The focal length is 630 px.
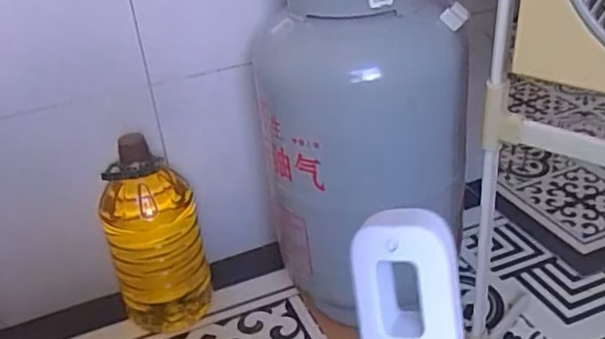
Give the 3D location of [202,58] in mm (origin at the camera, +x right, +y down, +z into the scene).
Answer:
(-169, -188, 1078)

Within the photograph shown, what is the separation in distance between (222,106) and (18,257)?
0.431 meters

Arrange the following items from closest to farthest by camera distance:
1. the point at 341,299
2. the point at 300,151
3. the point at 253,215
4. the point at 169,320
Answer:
the point at 300,151 < the point at 341,299 < the point at 169,320 < the point at 253,215

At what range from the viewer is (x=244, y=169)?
47.19 inches

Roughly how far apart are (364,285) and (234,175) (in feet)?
3.342

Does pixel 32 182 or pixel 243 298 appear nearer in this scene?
pixel 32 182

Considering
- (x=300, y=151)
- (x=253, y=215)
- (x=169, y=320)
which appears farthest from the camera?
(x=253, y=215)

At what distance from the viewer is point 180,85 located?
1117mm

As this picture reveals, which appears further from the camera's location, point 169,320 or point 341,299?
point 169,320

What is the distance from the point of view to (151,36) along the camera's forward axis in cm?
109.4

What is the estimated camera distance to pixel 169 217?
109.2 centimetres

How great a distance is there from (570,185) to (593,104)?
0.395 metres

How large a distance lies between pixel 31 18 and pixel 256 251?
0.605 metres

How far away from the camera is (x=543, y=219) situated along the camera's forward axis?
4.231ft

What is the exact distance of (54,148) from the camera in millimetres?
1058

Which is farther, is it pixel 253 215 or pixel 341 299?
pixel 253 215

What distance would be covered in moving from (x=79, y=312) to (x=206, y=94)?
451mm

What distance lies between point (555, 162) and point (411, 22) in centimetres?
78.5

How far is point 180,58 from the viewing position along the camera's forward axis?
109.5 cm

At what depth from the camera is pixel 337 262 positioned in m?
0.950

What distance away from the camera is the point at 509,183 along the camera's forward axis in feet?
4.635

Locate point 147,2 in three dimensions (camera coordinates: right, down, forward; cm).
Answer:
(-25.7, -27.7, 105.6)

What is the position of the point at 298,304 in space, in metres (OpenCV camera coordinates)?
(-0.007, 0.243, 1.133)
